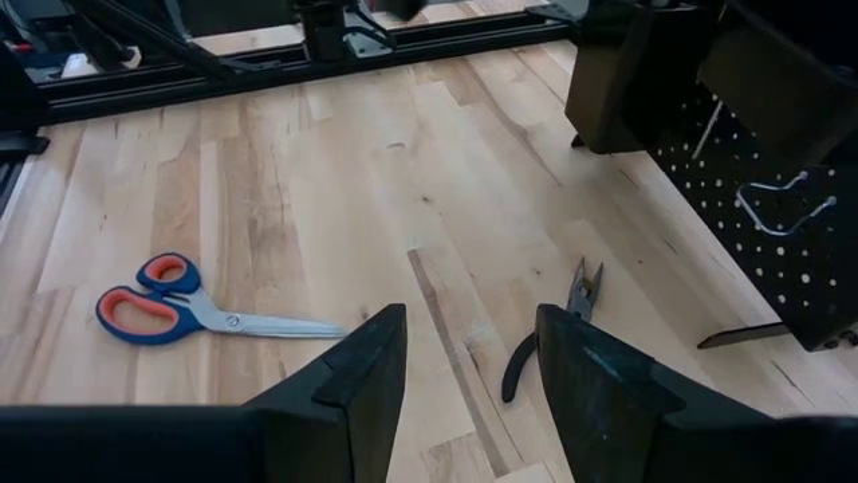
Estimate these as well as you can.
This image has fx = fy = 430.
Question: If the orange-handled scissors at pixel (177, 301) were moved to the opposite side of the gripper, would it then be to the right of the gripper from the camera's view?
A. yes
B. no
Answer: A. yes

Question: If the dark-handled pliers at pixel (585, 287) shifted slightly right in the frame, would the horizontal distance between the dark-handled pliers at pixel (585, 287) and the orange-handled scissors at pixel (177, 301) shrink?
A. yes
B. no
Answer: B. no

